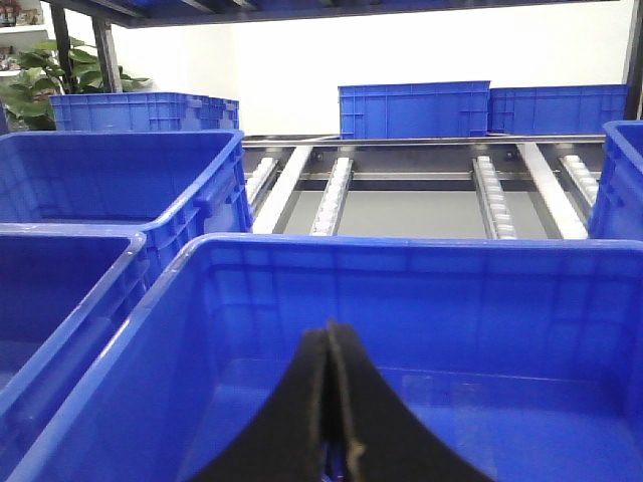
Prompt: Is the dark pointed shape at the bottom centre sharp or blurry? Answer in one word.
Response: Blurry

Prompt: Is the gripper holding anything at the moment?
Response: No, it doesn't appear to be holding anything.

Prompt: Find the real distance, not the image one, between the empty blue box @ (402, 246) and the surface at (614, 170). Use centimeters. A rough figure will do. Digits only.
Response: 37

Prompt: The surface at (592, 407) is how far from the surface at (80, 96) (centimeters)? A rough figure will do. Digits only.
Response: 152

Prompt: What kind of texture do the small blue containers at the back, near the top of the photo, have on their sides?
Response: Their sides have a grid-like pattern of ribs.

